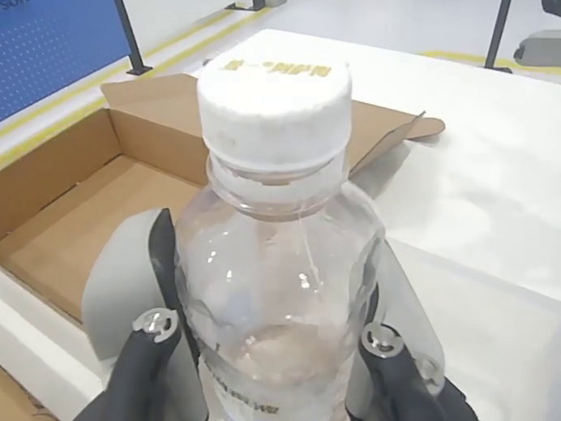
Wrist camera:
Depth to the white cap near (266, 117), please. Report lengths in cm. 7.5 centimeters, roughly.
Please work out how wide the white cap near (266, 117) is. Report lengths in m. The white cap near (266, 117): about 0.032 meters.
